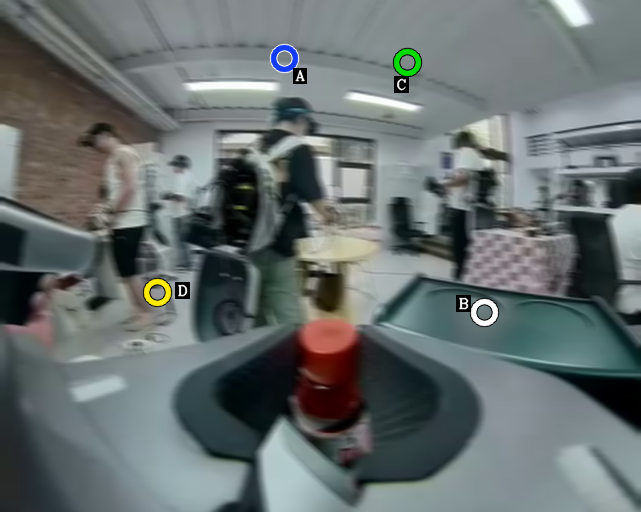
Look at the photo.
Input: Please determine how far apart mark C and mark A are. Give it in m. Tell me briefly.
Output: Around 1.58 m.
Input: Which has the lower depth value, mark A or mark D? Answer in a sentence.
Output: It looks like mark A is nearer.
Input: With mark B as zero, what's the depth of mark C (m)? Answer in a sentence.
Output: My estimate is 1.72 m.
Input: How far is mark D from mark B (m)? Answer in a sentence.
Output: That's roughly 2.97 m.
